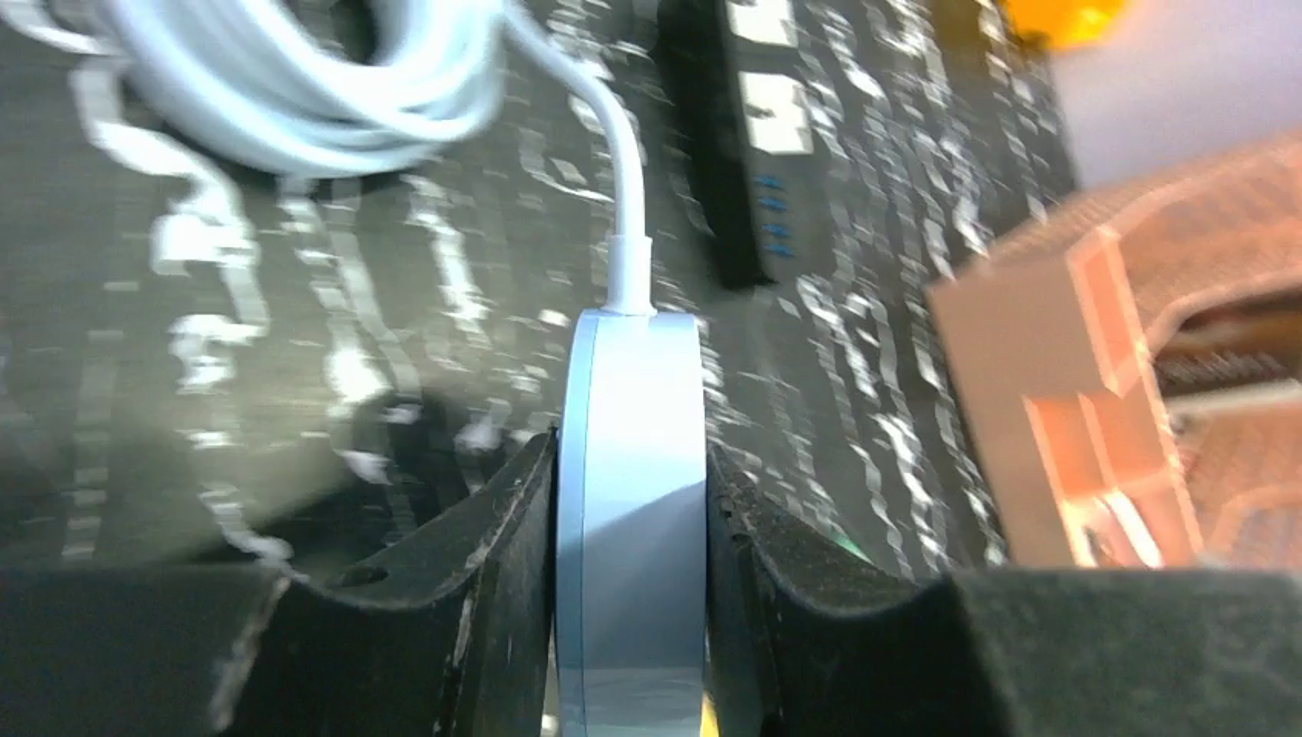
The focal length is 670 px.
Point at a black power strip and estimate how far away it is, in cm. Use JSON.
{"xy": [725, 52], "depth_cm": 28.9}
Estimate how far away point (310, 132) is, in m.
0.195
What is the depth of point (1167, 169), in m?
0.578
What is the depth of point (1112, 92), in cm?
61.3
